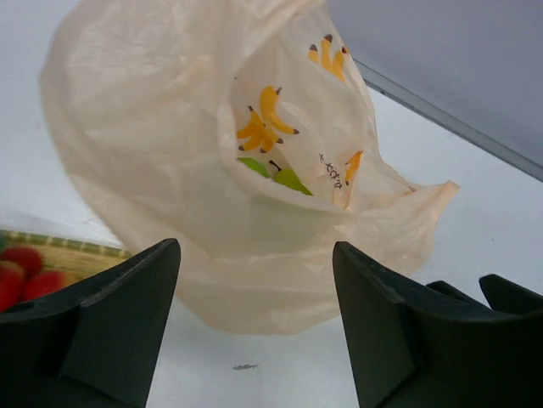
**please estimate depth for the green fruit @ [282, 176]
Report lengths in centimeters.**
33.3cm

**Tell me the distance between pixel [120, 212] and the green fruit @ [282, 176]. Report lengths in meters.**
0.164m

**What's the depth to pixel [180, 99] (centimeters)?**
30.0cm

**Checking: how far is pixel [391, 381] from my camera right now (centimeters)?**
8.1cm

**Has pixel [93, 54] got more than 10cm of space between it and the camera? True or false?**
true

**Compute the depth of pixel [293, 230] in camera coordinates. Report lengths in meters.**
0.309m

